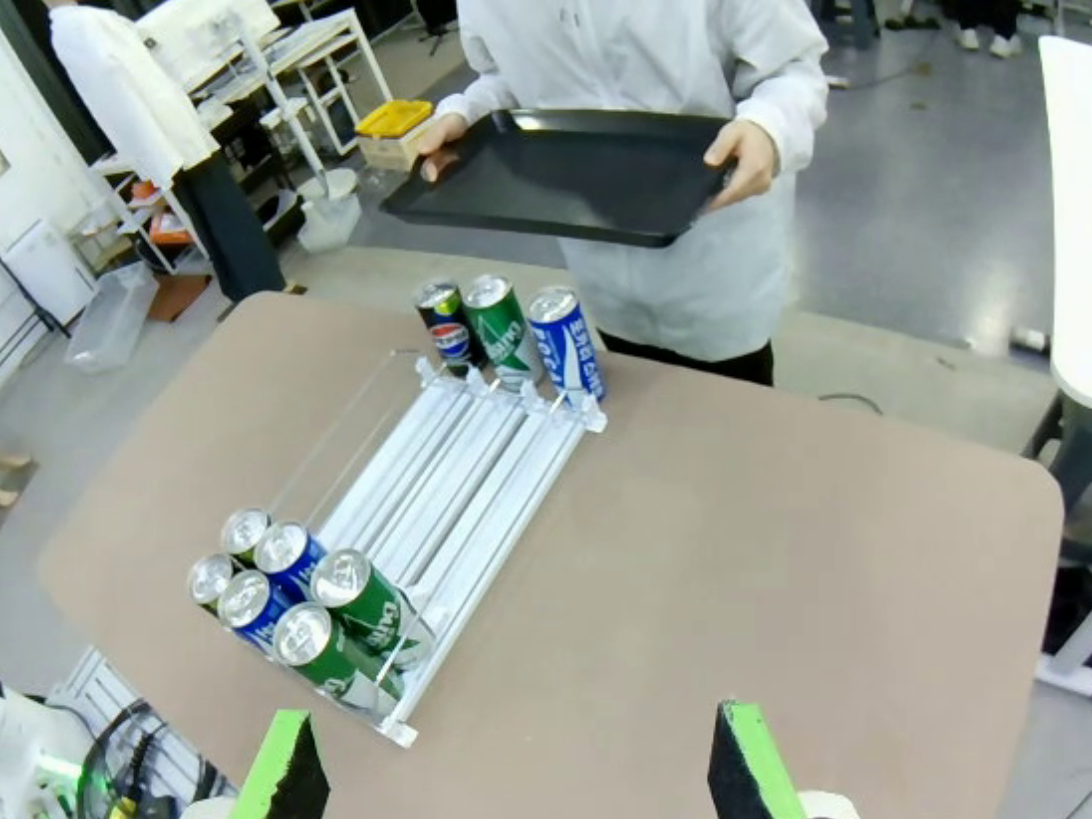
Would you say the green can at column 347, row 584 is wider than 4 centimetres? (Y/N)
Y
Do you think the black tray or the green can at column 347, row 584 is closer to the camera?
the green can
